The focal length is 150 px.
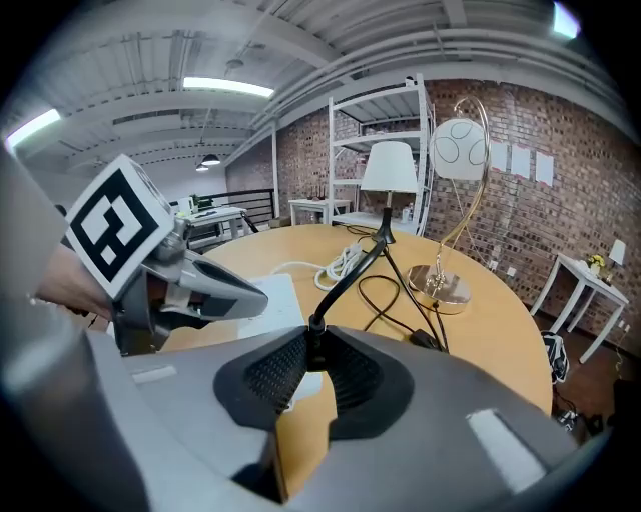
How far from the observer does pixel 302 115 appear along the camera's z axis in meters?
2.189

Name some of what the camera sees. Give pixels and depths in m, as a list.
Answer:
- black plug [313, 325]: 0.100 m

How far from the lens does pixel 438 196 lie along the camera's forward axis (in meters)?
1.387

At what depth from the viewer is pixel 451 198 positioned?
4.241 ft

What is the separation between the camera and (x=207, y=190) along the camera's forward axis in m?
4.434

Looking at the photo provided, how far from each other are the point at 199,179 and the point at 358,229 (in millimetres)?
6129

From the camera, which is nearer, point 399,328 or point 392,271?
point 399,328

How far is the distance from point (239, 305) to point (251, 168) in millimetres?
4873

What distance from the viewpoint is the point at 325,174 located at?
234.5 cm

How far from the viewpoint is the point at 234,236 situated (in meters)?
1.930

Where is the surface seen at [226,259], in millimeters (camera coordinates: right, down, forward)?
(-290, 19, 429)

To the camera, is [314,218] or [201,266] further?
[314,218]

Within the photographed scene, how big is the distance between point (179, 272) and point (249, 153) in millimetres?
5064

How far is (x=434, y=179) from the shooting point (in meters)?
1.352

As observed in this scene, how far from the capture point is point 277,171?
313.1 cm

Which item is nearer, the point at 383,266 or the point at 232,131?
the point at 383,266

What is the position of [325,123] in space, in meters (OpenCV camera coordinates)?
(0.084, -2.110, 2.000)

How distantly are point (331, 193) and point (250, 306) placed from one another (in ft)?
5.480
